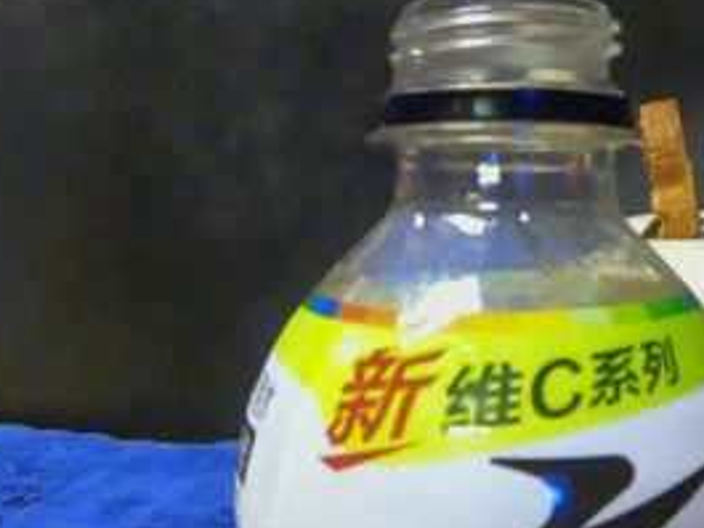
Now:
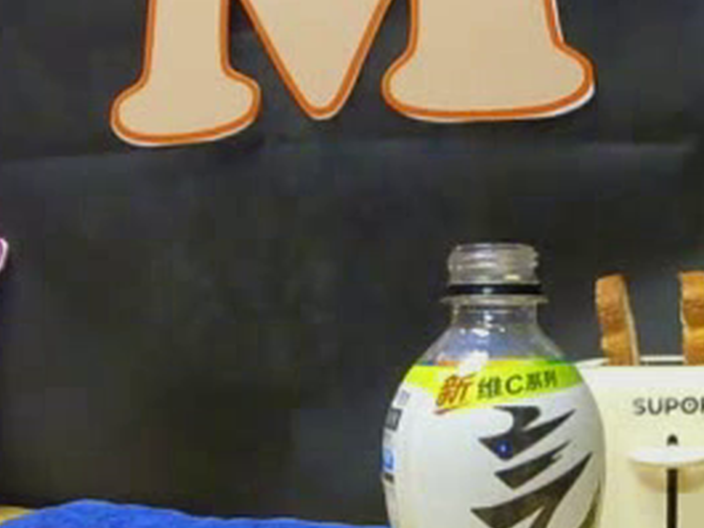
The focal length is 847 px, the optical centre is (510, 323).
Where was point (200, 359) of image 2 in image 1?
[135, 234]
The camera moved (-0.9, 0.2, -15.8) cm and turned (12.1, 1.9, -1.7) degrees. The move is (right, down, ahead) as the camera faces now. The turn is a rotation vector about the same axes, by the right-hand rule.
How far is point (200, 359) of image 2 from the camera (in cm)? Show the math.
In image 1: (135, 234)
Lens distortion: too large to triangulate
Depth by eye ≈ 69.1 cm
